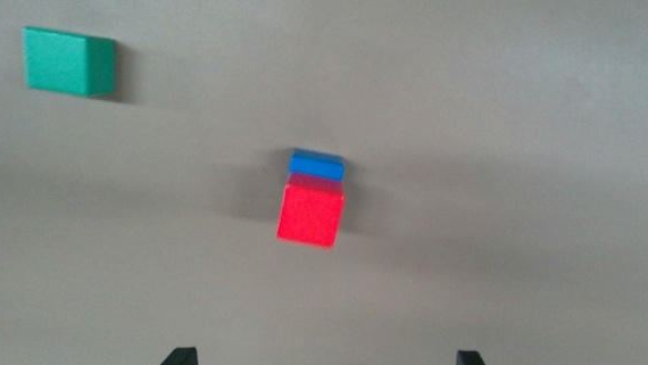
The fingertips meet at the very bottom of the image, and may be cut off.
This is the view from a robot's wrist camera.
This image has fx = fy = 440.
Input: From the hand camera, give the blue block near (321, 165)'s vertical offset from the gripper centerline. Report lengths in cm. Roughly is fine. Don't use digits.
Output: six centimetres up
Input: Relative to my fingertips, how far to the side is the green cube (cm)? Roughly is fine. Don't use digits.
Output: twenty-four centimetres left
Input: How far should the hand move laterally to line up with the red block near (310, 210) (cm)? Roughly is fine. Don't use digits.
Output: three centimetres left
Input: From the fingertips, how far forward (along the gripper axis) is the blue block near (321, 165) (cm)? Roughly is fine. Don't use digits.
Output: twenty-six centimetres
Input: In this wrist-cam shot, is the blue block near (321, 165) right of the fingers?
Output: no
